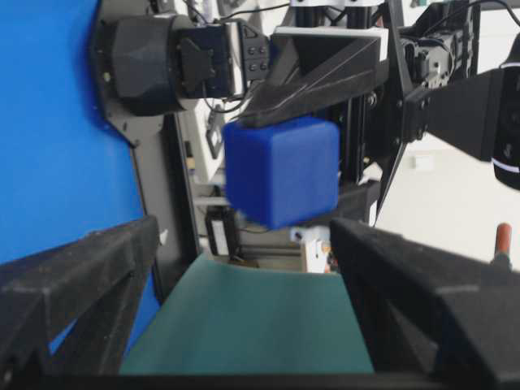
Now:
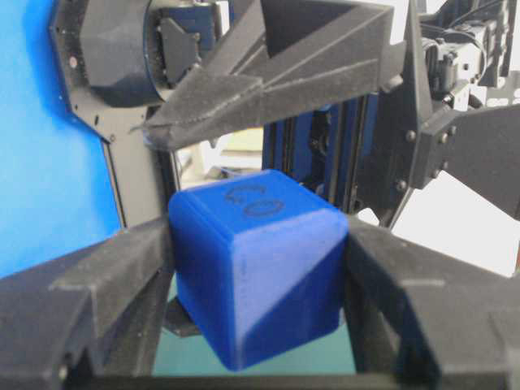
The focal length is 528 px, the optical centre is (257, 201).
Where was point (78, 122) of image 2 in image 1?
[110, 128]
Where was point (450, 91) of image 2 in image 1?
[425, 78]
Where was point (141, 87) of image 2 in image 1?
[164, 97]
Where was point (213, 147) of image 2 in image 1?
[214, 158]
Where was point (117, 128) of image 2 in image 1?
[141, 134]
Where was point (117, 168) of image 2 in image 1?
[140, 170]
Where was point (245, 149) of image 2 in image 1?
hidden
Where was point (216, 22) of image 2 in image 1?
[227, 40]
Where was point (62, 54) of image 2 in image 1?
[98, 70]
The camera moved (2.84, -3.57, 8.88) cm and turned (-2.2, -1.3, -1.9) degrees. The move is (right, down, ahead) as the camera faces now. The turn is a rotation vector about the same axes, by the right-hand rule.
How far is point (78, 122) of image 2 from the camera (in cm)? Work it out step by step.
In image 1: (110, 128)
Lens distortion: small
Without the rotation = (110, 128) rotated by (2.2, 1.3, 1.9) degrees = (125, 103)
Shift in x = 125 - 78 = 47 px
Pixels from centre = 125 - 257 = -132 px
Depth = (focal length * move right - pixels from centre * move ahead) / shift = (528 * 2.84 - (-132) * 8.88) / 47 = (1499.52 - (-1172.16)) / 47 = 2671.68 / 47 = 56.8 cm
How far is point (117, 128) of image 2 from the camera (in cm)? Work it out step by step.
In image 1: (141, 134)
Lens distortion: small
Without the rotation = (141, 134) rotated by (2.2, 1.3, 1.9) degrees = (155, 110)
Shift in x = 155 - 117 = 38 px
Pixels from centre = 155 - 257 = -102 px
Depth = (focal length * move right - pixels from centre * move ahead) / shift = (528 * 2.84 - (-102) * 8.88) / 38 = (1499.52 - (-905.76)) / 38 = 2405.28 / 38 = 63.3 cm
